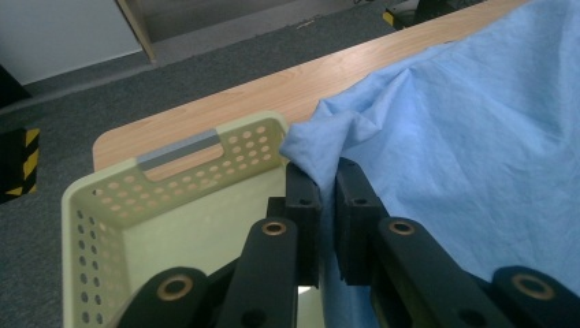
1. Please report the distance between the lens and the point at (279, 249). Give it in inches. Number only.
2.5
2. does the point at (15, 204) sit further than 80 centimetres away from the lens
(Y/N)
Y
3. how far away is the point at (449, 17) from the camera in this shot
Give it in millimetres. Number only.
508
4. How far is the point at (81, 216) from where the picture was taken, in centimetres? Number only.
26.7
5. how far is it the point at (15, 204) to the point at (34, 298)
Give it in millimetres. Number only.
372
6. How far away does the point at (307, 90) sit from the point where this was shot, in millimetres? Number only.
430
